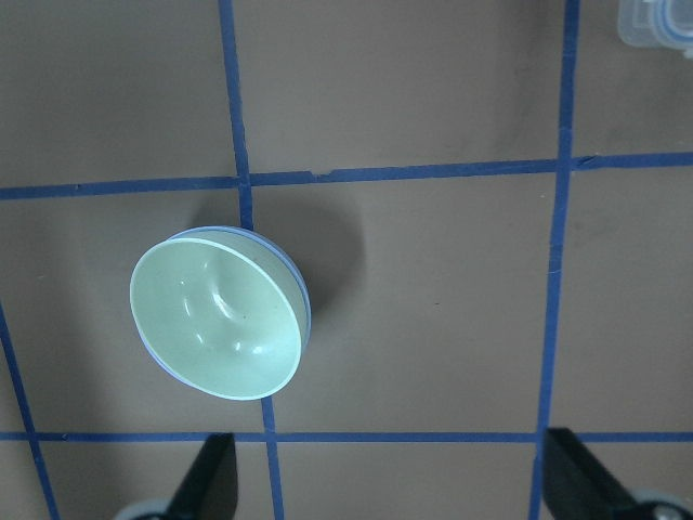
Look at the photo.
Q: What's the range from the camera to the spot at (105, 208), in m? Round it.
A: about 0.41 metres
Q: Quick one: the spot at (242, 105) nearer the lens than the spot at (530, 501)? (Y/N)
A: Y
Q: Can you tell how far the spot at (79, 163) is from the camera, in m? Round it.
A: about 0.40 metres
Q: What's the distance from my viewpoint to the spot at (331, 165), in m? Round it.
A: about 0.39 metres
Q: If I'm looking through this camera, how far away is the spot at (67, 211), in m? Round it.
A: about 0.42 metres
Q: Looking at this photo, what's the depth of the spot at (63, 127), in m? Round it.
A: about 0.40 metres
Q: Find the distance between the spot at (63, 127) and the spot at (242, 105). I need it in m. Round it.
A: about 0.15 metres
